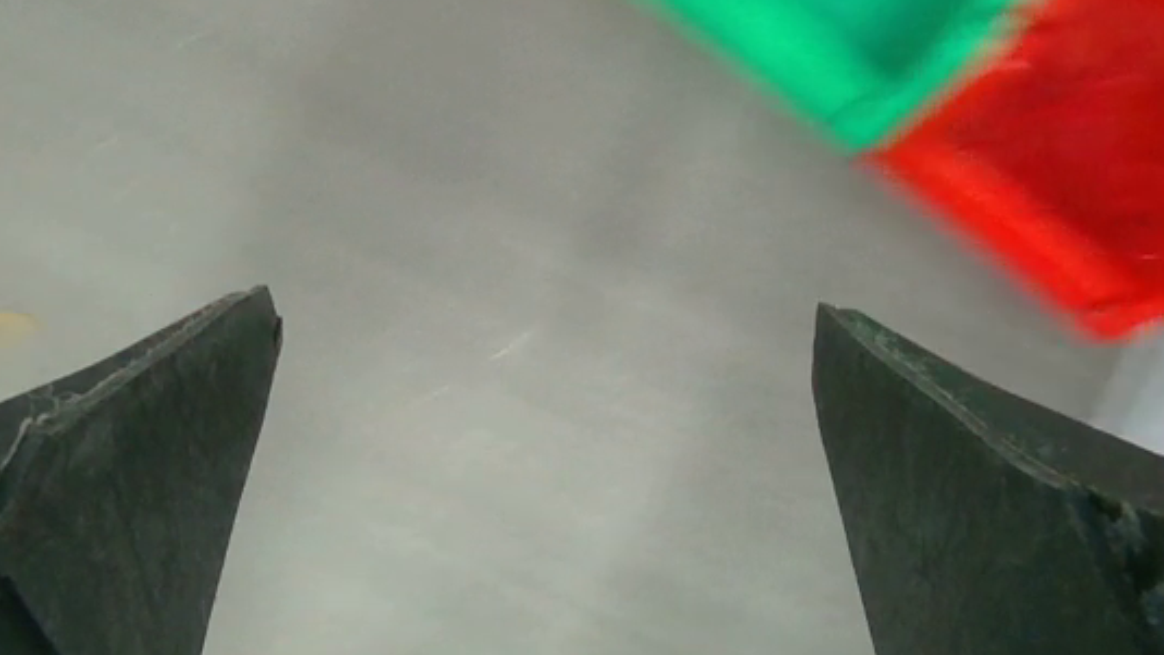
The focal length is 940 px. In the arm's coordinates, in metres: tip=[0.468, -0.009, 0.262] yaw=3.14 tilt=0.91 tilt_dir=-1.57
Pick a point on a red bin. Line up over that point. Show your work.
Red bin: pixel (1132, 142)
Going straight down, the gripper lands at: (553, 268)
Error right in the image ≈ 0.239 m
Error up in the image ≈ 0.053 m
Image right, in the arm's axes = (cos(yaw), sin(yaw)) = (cos(3.14), sin(3.14)) = (-1.000, 0.002)
Image up, in the arm's axes = (-sin(yaw), cos(yaw)) = (-0.002, -1.000)
Move = error right · image right + error up · image up = 0.239 · (-1.000, 0.002) + 0.053 · (-0.002, -1.000) = (-0.239, -0.053) m
Target = tip + move = (0.468, -0.009) + (-0.239, -0.053) = (0.229, -0.062) m
Distance to move = √((-0.239)² + (-0.053)²) = 0.245 m
Lined up before moving (within 0.02 m)? 0.245 ≥ 0.02, so no
